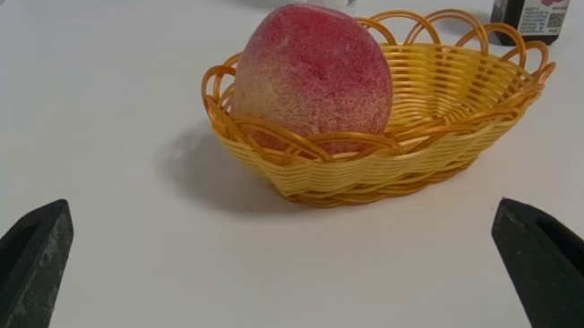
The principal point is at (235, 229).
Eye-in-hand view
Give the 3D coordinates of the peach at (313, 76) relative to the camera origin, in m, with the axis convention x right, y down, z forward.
(0.034, -0.066, 0.248)

